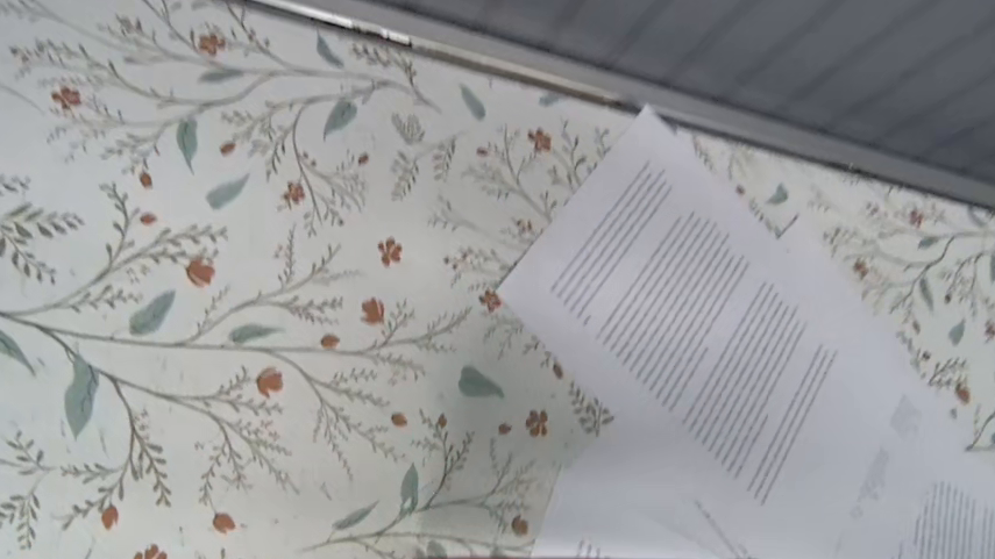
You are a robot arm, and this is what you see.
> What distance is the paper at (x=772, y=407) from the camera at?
581 millimeters
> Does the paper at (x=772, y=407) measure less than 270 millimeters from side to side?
No
